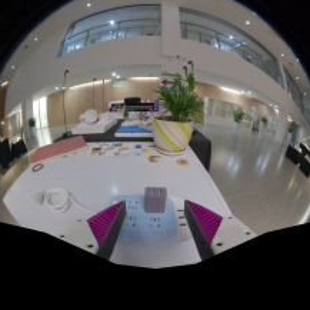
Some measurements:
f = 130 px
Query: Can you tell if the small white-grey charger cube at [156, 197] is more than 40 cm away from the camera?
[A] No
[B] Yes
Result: A
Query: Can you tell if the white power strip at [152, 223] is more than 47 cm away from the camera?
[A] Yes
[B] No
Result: B
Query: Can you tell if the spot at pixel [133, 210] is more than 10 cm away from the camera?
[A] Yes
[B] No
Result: A
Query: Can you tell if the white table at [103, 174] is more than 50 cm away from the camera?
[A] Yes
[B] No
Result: B
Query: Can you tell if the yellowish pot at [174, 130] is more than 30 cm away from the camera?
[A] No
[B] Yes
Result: B
